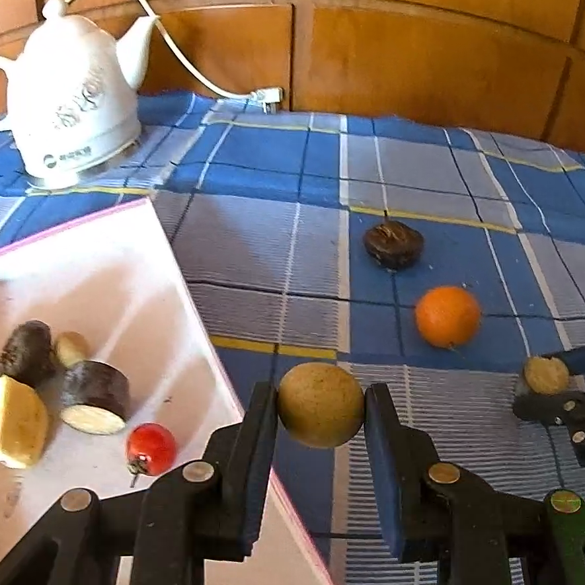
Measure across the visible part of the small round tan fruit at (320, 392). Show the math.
Actual span ≈ 2.5 cm
Endpoints: (320, 362), (320, 447)
Span in pixels = 447 − 362 = 85 px
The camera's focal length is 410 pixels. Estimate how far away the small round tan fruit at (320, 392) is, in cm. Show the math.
Distance from the camera = focal length × actual span ÷ span in pixels = 410 × 2.5 ÷ 85 = 12.1 cm
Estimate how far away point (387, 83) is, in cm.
50.0
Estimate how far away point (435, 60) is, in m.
0.471
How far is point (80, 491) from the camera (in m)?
0.065
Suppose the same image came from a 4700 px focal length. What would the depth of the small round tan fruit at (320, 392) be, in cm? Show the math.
Distance from the camera = focal length × actual span ÷ span in pixels = 4700 × 2.5 ÷ 85 = 138.2 cm
